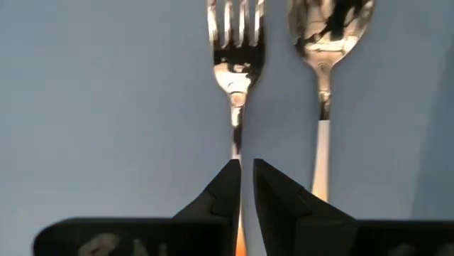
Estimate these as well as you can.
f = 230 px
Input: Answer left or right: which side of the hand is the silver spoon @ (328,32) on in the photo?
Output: right
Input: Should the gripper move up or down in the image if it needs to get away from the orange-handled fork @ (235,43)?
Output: down
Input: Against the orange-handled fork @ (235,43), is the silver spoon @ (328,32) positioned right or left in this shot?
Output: right
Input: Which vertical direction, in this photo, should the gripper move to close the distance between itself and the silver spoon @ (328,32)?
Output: up
